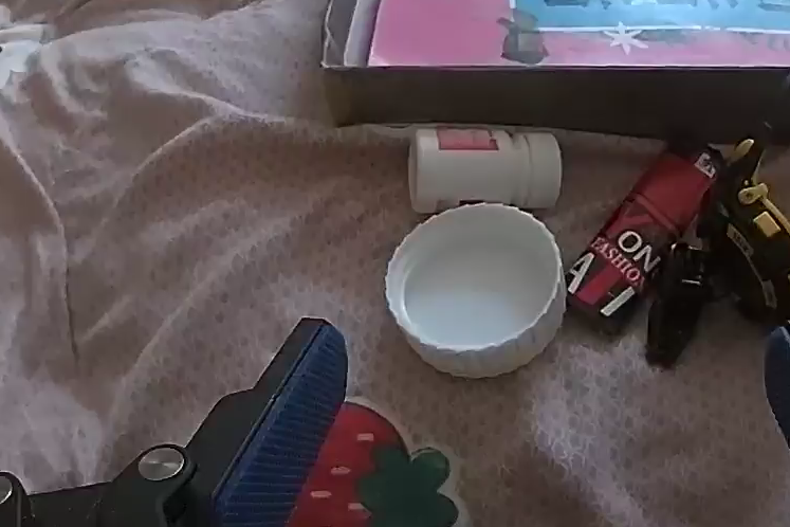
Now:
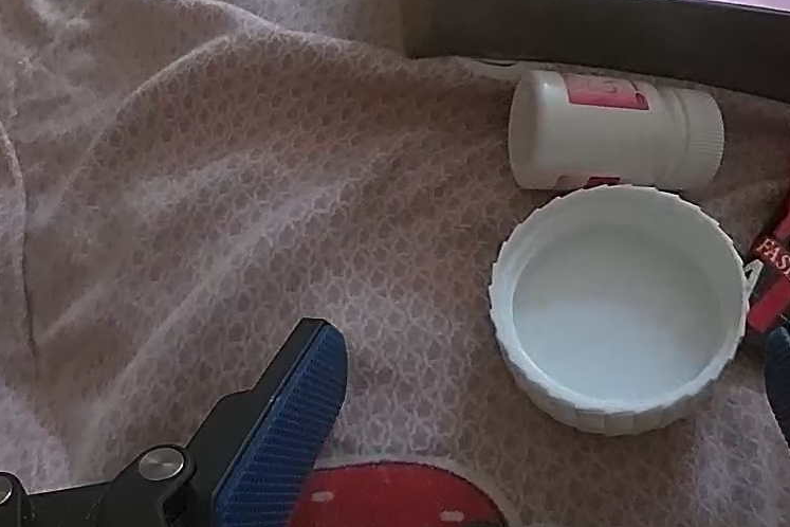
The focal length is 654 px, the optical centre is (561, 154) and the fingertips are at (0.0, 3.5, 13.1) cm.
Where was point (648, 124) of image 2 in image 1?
[501, 160]
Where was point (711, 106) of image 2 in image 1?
[551, 143]
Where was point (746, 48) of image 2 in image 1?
[595, 98]
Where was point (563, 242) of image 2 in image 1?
[439, 246]
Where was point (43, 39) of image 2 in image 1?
[71, 127]
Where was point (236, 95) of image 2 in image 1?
[216, 162]
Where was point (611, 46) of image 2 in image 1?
[487, 106]
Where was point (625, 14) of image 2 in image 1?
[496, 83]
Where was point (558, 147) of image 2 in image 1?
[435, 181]
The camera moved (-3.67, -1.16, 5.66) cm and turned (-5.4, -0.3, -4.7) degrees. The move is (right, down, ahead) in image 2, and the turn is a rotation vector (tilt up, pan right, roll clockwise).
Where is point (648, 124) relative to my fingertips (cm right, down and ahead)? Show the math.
Match in image 1: (501, 160)
Lens distortion: small
Corrected for the turn = (501, 160) rotated by (5.4, 0.3, 4.7) degrees = (506, 93)
Shift in x = 506 - 648 = -142 px
Pixels from centre = 506 - 561 = -55 px
Depth = (focal length · move right - pixels from centre · move ahead) / shift = (654 · (-3.67) - (-55) · 5.66) / (-142) = (-2400.18 - (-311.3)) / (-142) = -2088.88 / (-142) = 14.7 cm
Right of the camera = (x - centre x) · depth / focal length = (648 - 561) · 14.7 / 654 = 2.0 cm
Down from the camera = (y - centre y) · depth / focal length = (124 - 154) · 14.7 / 654 = -0.7 cm
Offset = (right, down, depth) - fingertips = (2.0, -0.7, 14.7) - (0.0, 3.5, 13.1) = (2.0, -4.2, 1.6) cm
Is that point where the fingertips would close? no
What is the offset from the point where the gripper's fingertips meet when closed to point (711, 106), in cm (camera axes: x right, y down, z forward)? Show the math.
Match in image 1: (551, 143)
Lens distortion: small
Corrected for the turn = (551, 143) rotated by (5.4, 0.3, 4.7) degrees = (558, 80)
Shift in x = 558 - 711 = -153 px
Pixels from centre = 558 - 561 = -3 px
Depth = (focal length · move right - pixels from centre · move ahead) / shift = (654 · (-3.67) - (-3) · 5.66) / (-153) = (-2400.18 - (-16.98)) / (-153) = -2383.2 / (-153) = 15.6 cm
Right of the camera = (x - centre x) · depth / focal length = (711 - 561) · 15.6 / 654 = 3.6 cm
Down from the camera = (y - centre y) · depth / focal length = (106 - 154) · 15.6 / 654 = -1.1 cm
Offset = (right, down, depth) - fingertips = (3.6, -1.1, 15.6) - (0.0, 3.5, 13.1) = (3.6, -4.6, 2.5) cm
Is that point where the fingertips would close? no
